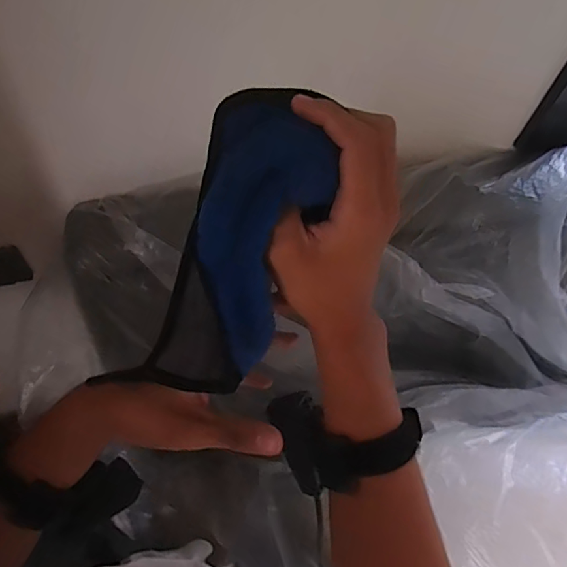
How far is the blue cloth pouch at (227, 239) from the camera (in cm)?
31.0
